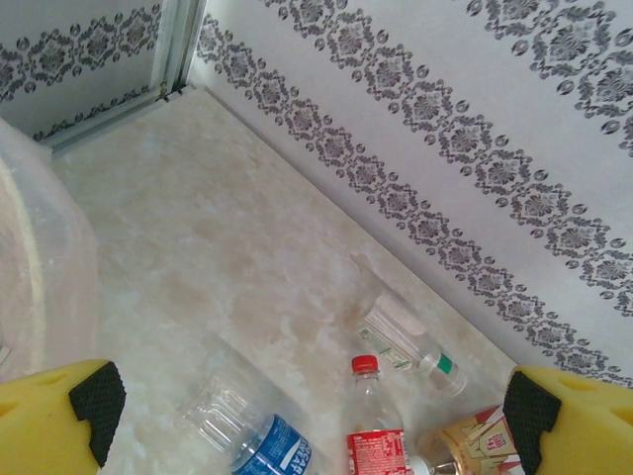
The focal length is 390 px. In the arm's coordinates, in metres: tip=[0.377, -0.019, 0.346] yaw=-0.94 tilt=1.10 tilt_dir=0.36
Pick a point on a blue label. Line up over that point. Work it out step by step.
Blue label: pixel (284, 454)
Going straight down, the gripper lands at: (135, 460)
Offset right in the image ≈ 0.113 m
Offset up in the image ≈ 0.005 m
Image right, in the arm's axes = (cos(yaw), sin(yaw)) = (cos(-0.94), sin(-0.94)) = (0.590, -0.808)
Image up, in the arm's axes = (-sin(yaw), cos(yaw)) = (0.808, 0.590)
Move = offset right · image right + offset up · image up = 0.113 · (0.590, -0.808) + 0.005 · (0.808, 0.590) = (0.071, -0.088) m
Goal = tip + move = (0.377, -0.019) + (0.071, -0.088) = (0.448, -0.107) m
Distance to move = √(0.071² + (-0.088)²) = 0.113 m
Lined up before moving (within 0.02 m)? 0.113 ≥ 0.02, so no
